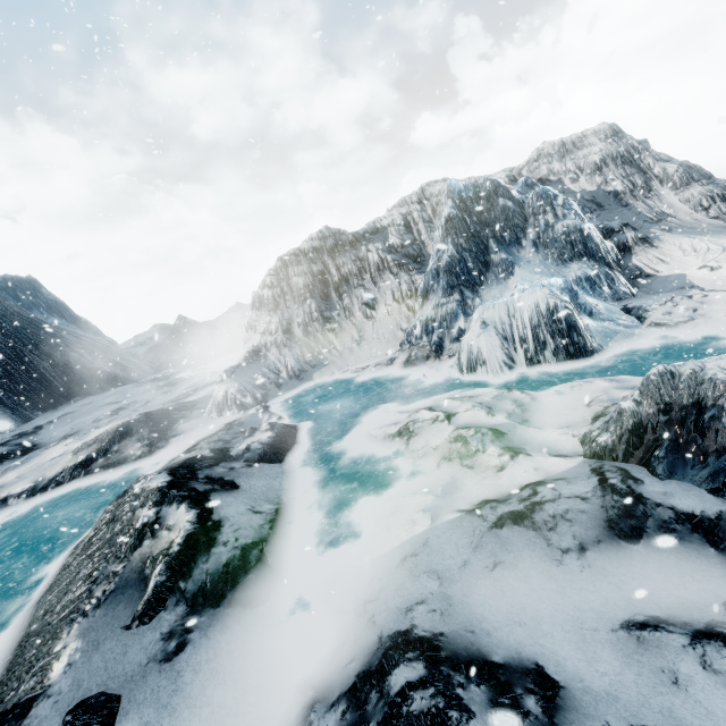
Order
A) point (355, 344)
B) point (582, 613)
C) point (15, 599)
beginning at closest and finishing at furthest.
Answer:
1. point (582, 613)
2. point (15, 599)
3. point (355, 344)

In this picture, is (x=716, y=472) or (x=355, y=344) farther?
(x=355, y=344)

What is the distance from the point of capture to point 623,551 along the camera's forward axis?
3334 mm

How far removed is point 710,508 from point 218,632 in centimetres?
494

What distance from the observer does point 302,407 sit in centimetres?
1065

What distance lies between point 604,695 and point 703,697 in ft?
1.79

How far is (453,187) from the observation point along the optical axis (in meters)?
14.3

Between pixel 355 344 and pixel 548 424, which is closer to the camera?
pixel 548 424

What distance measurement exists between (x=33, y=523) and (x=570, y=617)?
11350 mm

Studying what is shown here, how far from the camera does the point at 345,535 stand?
192 inches

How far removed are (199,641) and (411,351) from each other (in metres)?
8.78

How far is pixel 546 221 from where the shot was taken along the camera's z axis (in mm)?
12453

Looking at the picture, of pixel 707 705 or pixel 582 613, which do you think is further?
pixel 582 613

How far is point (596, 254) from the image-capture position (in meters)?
11.1

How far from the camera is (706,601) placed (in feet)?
9.20

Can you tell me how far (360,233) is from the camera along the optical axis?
1673 cm

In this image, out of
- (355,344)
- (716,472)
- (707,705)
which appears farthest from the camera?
(355,344)

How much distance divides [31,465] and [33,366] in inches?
674

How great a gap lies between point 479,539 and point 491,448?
158 centimetres

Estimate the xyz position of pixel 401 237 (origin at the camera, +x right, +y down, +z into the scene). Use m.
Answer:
(1.73, -5.71, 16.55)

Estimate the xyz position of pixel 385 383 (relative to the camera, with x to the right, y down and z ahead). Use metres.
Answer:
(0.63, 0.60, 10.36)

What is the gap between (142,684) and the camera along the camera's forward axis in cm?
340

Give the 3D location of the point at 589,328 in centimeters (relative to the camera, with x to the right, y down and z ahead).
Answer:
(508, -78, 814)
